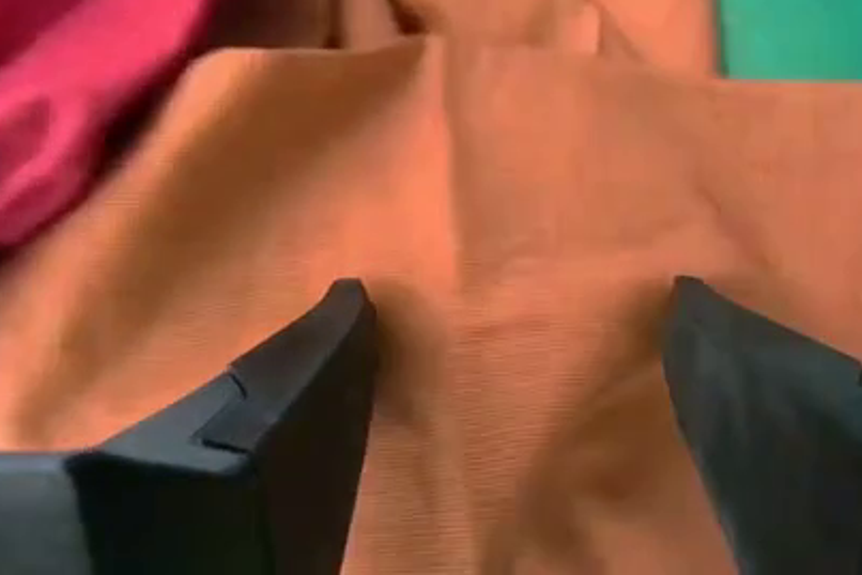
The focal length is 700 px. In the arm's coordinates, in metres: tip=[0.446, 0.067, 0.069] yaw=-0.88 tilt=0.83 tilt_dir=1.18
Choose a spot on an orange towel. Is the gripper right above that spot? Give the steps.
Orange towel: at (576, 212)
Going straight down, the gripper lands at: (519, 320)
Offset right in the image ~ 0.008 m
Offset up in the image ~ 0.019 m
Image right, in the arm's axes = (cos(yaw), sin(yaw)) = (cos(-0.88), sin(-0.88)) = (0.637, -0.771)
Image up, in the arm's axes = (-sin(yaw), cos(yaw)) = (0.771, 0.637)
Move = offset right * image right + offset up * image up = 0.008 * (0.637, -0.771) + 0.019 * (0.771, 0.637) = (0.020, 0.006) m
Target = tip + move = (0.446, 0.067) + (0.020, 0.006) = (0.466, 0.073) m
Distance to move = sqrt(0.020**2 + 0.006**2) = 0.021 m
Lined up (within 0.02 m)? 0.021 >= 0.02, so no
